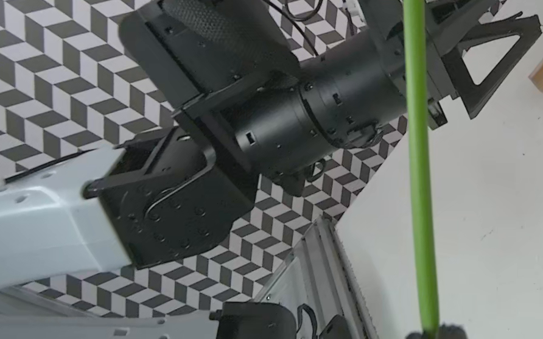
Tell which is farther away: the surface at (148, 290) or the surface at (451, 3).

surface at (148, 290)

Along the viewing direction, how far away is the surface at (534, 98)? I need it in cm. Number only.

38.1

How far from the camera would you say the surface at (467, 226) is? I need it in cm. Number only.

38.5

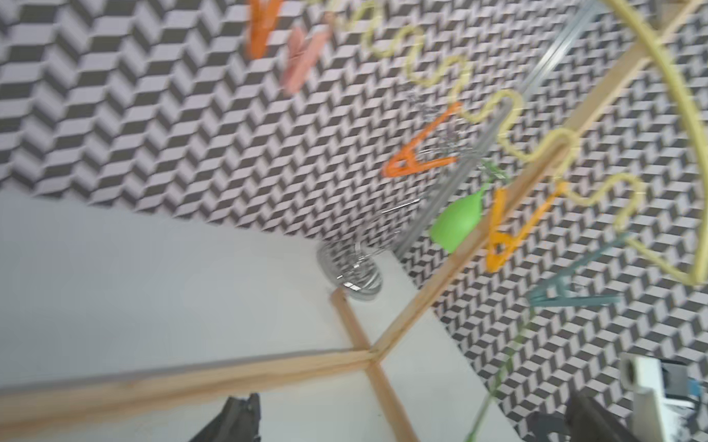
Tell which is farther away: the surface at (61, 202) or the surface at (675, 186).

surface at (675, 186)

Along the viewing direction, how far away is the surface at (61, 180)? I need it in cm. Number only.

46.5

How far from the camera would you say the surface at (369, 350) is? I need it in cm. Number only.

53.1

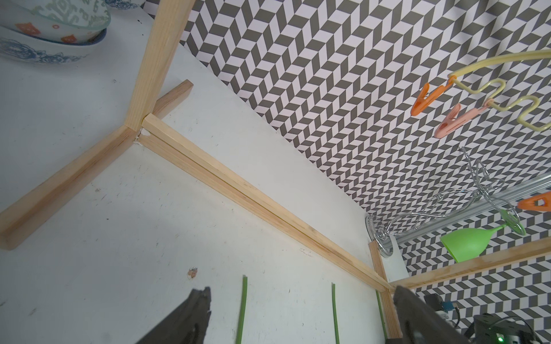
Tell which is farther away: the surface at (517, 195) or the surface at (71, 54).

surface at (517, 195)

Along the viewing direction, how far away is the surface at (170, 301)? I need it in cm. Number only.

19.7

How far from the camera would you say the surface at (489, 220) is? I need it in cm. Number only.

68.5

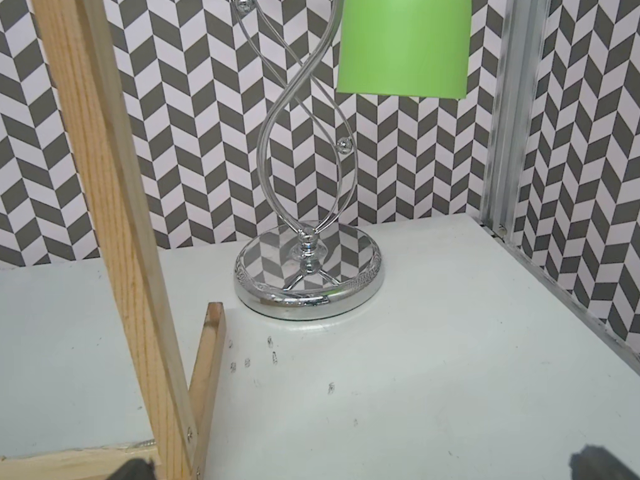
Tell which is farther away: the surface at (432, 466) or the surface at (498, 185).

surface at (498, 185)

Along the viewing direction, how far away is the surface at (151, 195)? I need it in cm. Number only.

46.4

How far from the camera would you say the surface at (579, 170) is? I need it in cm. Number only.

40.2

